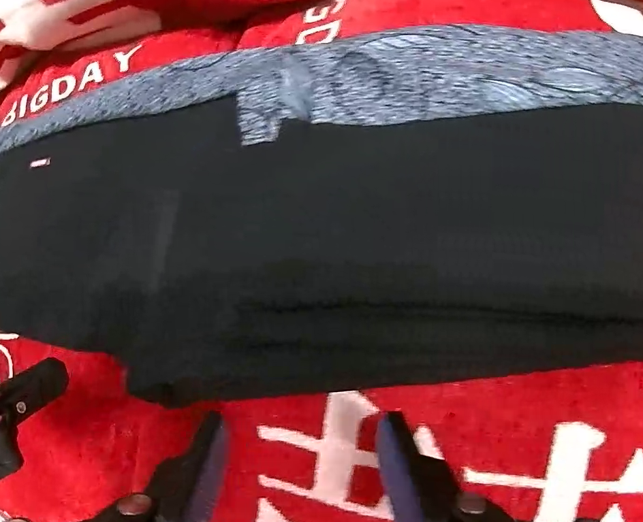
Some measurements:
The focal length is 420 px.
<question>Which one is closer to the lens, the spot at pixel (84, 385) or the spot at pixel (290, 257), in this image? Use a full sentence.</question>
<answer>Of the spot at pixel (84, 385) and the spot at pixel (290, 257), the camera is closer to the spot at pixel (290, 257).</answer>
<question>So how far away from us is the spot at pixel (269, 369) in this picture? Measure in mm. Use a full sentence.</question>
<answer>From where the picture was taken, the spot at pixel (269, 369) is about 184 mm away.</answer>
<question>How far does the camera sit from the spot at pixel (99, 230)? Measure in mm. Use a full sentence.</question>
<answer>The spot at pixel (99, 230) has a depth from the camera of 241 mm.</answer>
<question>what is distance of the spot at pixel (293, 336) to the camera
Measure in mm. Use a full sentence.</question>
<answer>The spot at pixel (293, 336) lies at roughly 172 mm from the camera.</answer>
